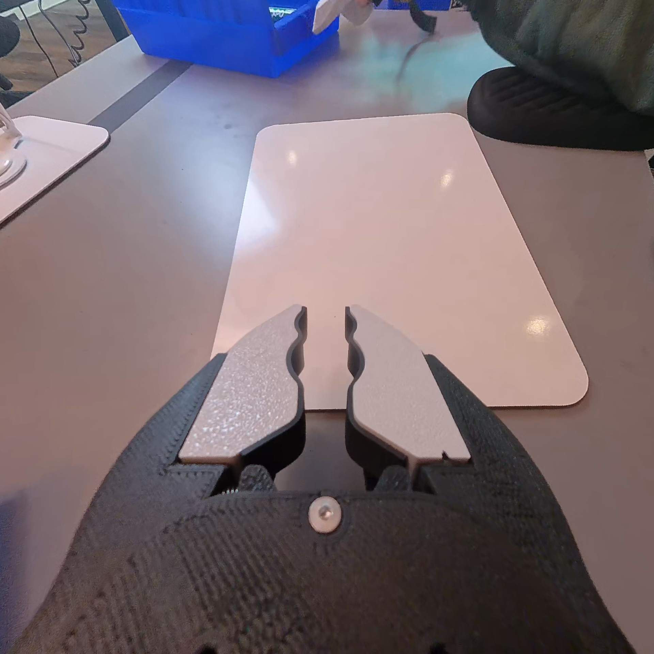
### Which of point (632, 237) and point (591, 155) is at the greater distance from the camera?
point (591, 155)

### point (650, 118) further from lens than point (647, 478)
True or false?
true

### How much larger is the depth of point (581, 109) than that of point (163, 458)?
19.6 cm

